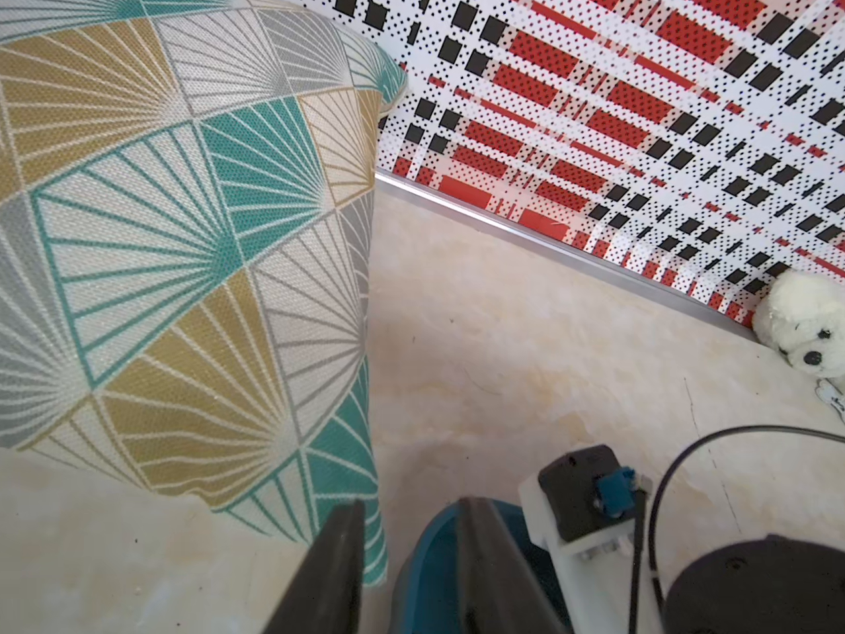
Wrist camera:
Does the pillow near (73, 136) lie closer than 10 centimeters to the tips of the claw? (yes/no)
No
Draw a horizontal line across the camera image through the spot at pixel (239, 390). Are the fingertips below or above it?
Below
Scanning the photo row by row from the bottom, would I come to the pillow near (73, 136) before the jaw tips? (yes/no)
No
